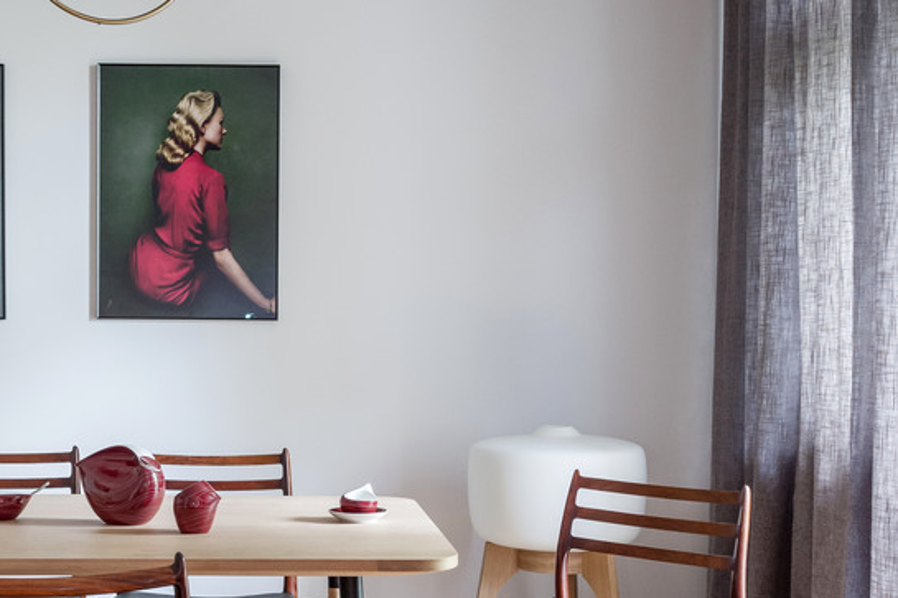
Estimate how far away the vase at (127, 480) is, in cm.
287.6
